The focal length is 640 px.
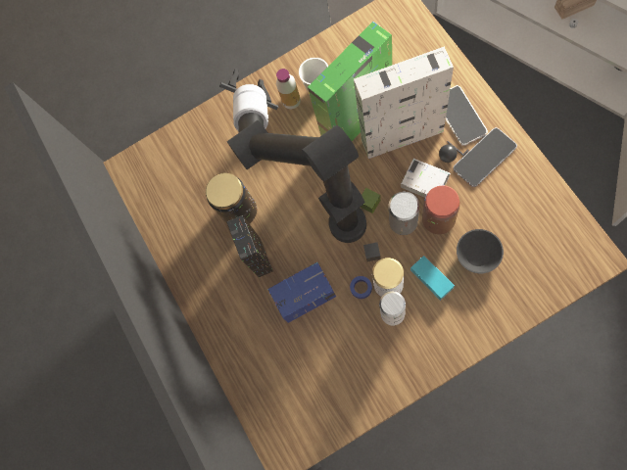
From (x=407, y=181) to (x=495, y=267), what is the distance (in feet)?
0.920

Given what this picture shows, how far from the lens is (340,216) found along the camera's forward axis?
51.68 inches

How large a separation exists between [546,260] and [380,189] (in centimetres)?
40.5

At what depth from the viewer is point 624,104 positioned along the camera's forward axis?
7.647 feet

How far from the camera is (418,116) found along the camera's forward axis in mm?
1411

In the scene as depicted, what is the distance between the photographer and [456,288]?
1434mm

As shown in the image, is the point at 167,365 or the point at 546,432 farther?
the point at 546,432

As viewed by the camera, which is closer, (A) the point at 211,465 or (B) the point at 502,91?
(A) the point at 211,465

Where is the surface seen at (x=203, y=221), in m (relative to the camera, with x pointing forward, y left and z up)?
(1.556, 0.267, 0.032)

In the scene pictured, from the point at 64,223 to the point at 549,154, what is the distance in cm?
185.4

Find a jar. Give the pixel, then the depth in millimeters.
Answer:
(440, 210), 1351 millimeters

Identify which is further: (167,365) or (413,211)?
(413,211)

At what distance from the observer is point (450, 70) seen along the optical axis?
126.4cm

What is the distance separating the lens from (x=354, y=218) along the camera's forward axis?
140.6 cm

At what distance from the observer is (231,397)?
1432mm

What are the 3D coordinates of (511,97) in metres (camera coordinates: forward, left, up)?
(2.412, -0.745, 0.517)

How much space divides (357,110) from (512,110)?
1.160m

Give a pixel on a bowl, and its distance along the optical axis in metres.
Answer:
[479, 251], 1.446 metres

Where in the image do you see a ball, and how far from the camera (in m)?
[448,153], 1.480 m

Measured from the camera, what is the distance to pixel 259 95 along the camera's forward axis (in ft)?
4.250
